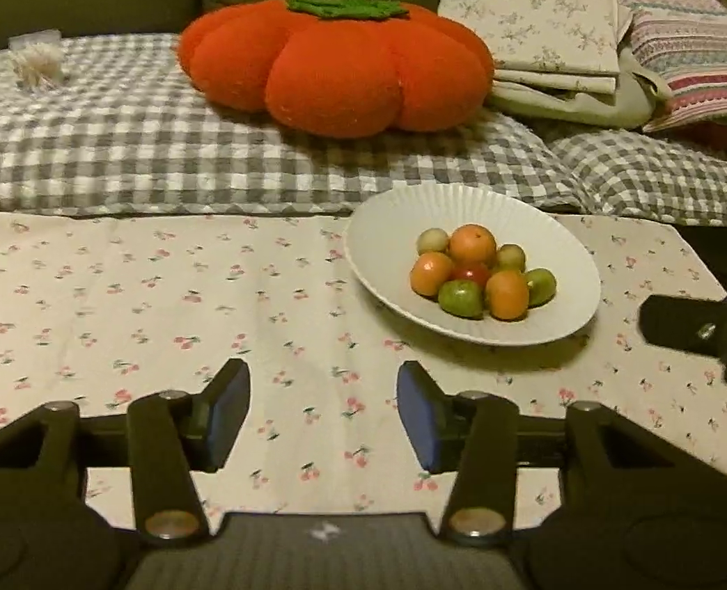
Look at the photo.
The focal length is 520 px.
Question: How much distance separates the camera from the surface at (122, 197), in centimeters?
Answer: 44

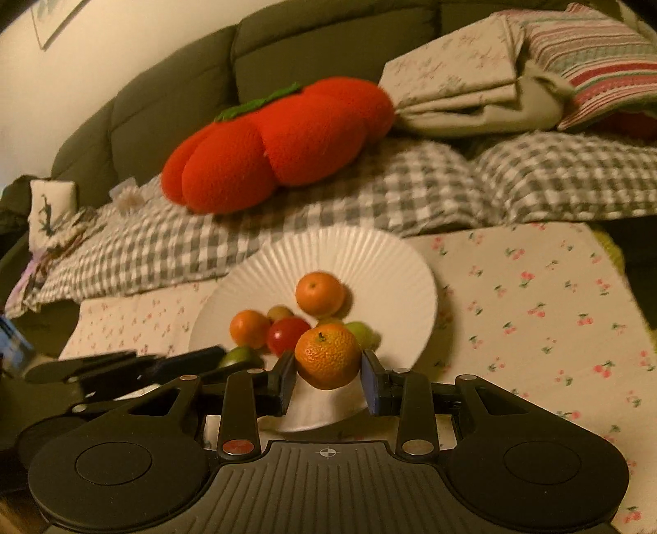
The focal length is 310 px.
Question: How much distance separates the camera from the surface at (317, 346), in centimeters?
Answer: 13

